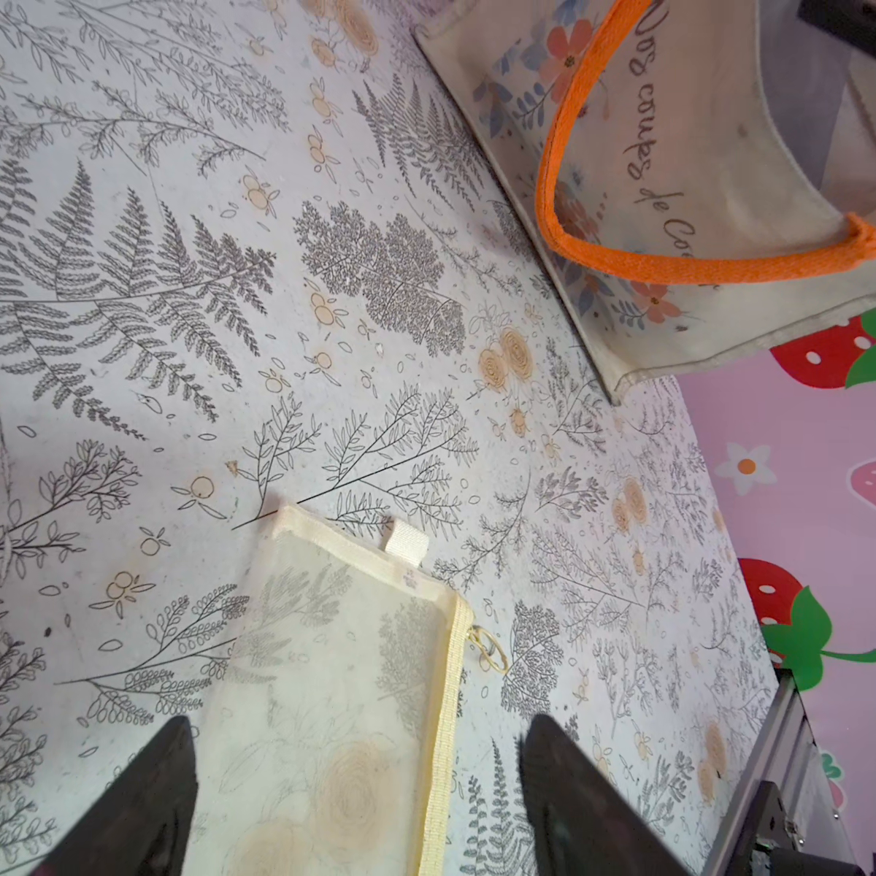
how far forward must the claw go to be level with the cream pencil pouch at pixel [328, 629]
Roughly 8.4 centimeters
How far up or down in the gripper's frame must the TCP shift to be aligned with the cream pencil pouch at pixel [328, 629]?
6.0 centimeters down
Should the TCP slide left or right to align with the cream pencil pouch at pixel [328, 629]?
Left
